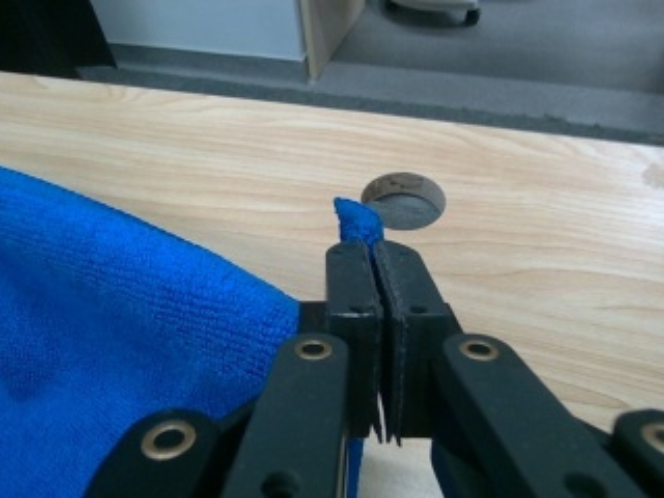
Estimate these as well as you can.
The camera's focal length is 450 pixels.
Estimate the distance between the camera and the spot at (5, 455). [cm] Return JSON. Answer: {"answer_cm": 17.5}
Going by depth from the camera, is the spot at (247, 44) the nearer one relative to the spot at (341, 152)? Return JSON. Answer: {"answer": false}
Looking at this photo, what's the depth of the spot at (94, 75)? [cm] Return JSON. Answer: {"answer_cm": 153.5}
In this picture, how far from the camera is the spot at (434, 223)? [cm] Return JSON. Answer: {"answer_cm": 25.6}
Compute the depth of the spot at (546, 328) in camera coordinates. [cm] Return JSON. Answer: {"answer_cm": 20.8}
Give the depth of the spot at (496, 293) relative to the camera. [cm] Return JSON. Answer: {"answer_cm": 22.2}
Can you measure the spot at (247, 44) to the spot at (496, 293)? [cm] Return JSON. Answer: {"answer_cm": 147.5}
